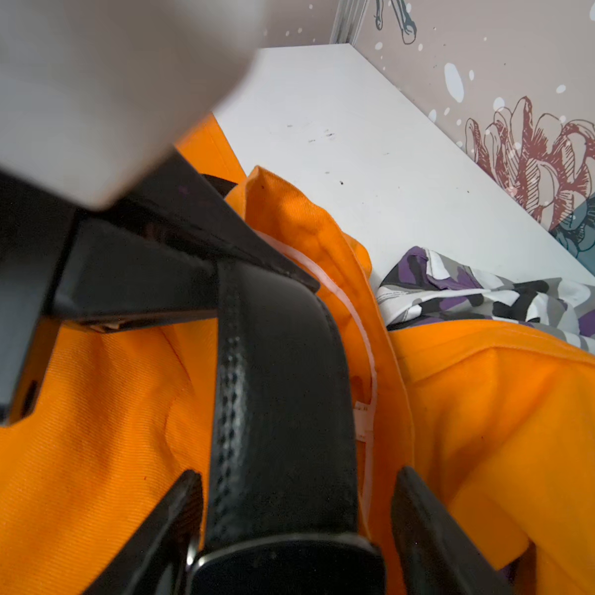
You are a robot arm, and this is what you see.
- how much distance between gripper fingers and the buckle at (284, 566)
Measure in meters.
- 0.029 m
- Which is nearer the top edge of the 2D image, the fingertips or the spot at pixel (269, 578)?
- the fingertips
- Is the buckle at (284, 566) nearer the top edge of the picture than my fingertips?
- no
